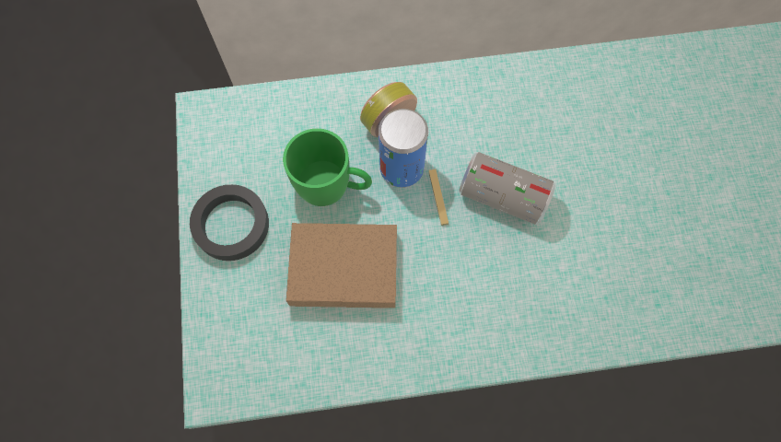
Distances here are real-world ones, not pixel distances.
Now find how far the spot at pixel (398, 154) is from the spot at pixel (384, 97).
~10.9 centimeters
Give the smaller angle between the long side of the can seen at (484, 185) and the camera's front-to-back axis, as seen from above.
~66 deg
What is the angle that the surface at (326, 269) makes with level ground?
~0 deg
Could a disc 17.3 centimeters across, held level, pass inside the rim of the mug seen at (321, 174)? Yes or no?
no
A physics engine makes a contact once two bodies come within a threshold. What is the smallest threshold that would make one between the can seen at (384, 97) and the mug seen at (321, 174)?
~5.3 centimeters
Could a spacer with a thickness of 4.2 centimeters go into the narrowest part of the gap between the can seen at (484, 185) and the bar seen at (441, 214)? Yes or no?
no
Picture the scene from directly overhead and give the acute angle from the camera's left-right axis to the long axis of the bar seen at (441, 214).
~79 deg
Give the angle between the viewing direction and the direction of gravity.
~20 deg
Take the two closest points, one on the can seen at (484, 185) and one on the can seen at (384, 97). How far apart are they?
~11.3 centimeters
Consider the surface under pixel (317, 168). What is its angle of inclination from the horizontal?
~0 deg
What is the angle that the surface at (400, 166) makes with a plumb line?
~0 deg
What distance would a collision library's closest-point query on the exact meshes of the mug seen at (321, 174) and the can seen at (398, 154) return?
~2.6 centimeters
